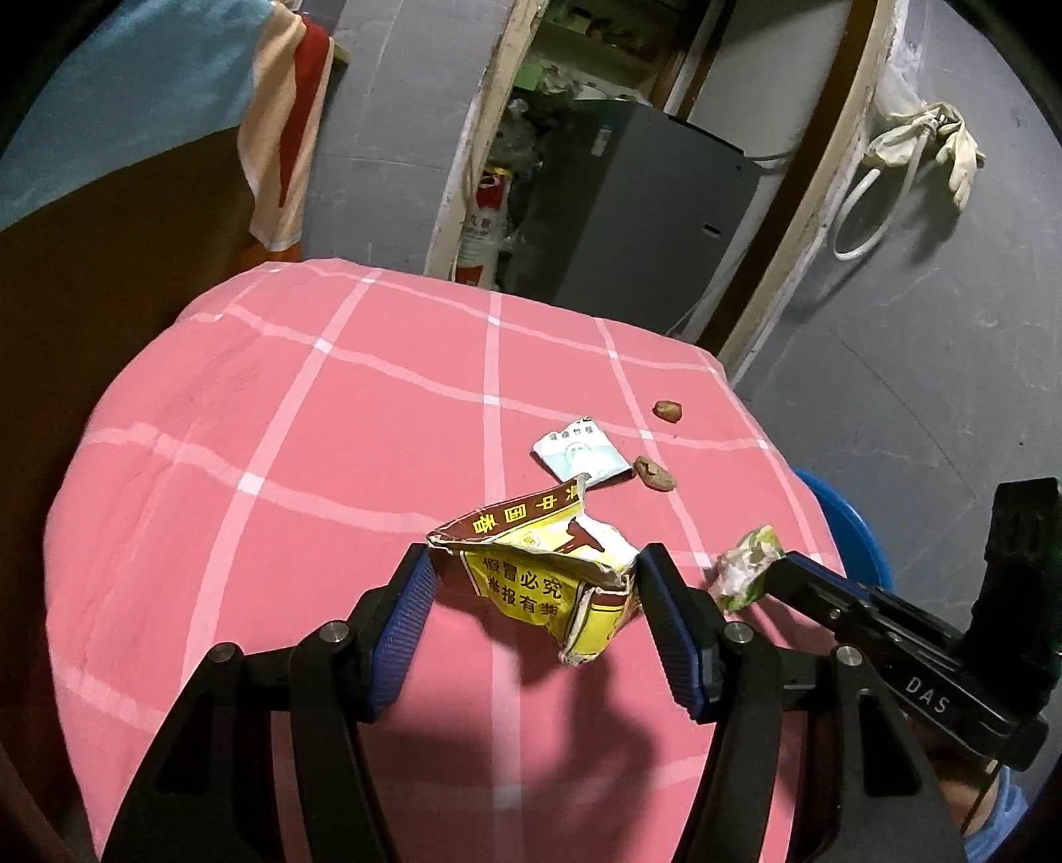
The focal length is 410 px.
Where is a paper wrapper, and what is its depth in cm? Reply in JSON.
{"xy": [558, 570], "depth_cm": 10.3}
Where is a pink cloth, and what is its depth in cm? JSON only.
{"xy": [318, 411], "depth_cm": 17.7}
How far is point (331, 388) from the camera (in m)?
0.191
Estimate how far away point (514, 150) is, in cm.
126.5
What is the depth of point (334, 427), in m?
0.175
